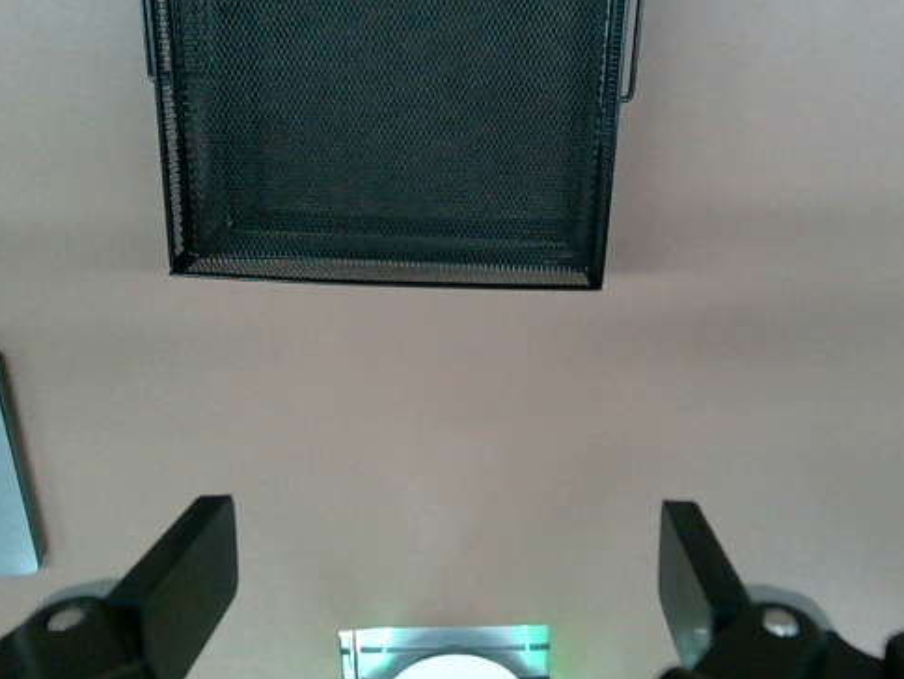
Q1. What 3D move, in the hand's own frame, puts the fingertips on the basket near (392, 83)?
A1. left: 0.054 meters, then up: 0.132 meters, then forward: 0.299 meters

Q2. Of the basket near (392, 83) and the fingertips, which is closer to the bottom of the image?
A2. the fingertips

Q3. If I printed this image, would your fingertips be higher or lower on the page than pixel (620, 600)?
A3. higher

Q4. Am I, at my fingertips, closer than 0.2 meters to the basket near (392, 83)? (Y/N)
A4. N

